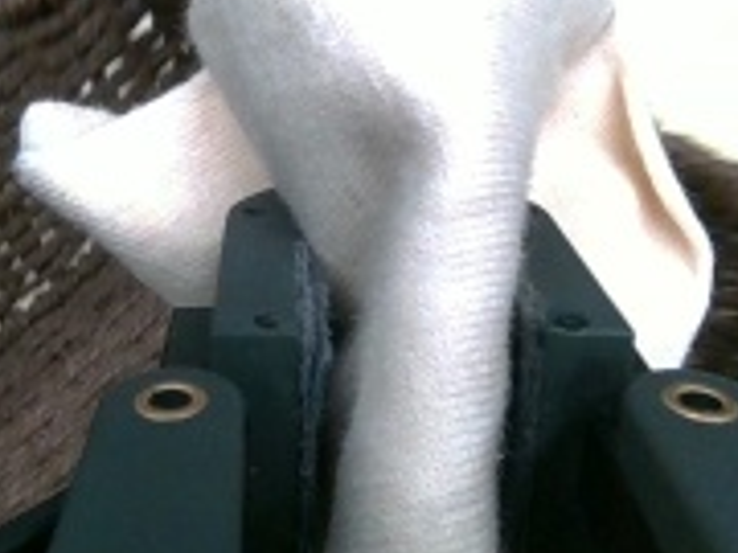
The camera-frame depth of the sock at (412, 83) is 8.1 cm.
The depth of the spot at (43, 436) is 31.1 cm.
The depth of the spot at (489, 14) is 8.4 cm.
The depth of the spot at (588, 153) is 12.4 cm.
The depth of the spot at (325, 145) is 8.7 cm.
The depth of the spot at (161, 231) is 12.4 cm.
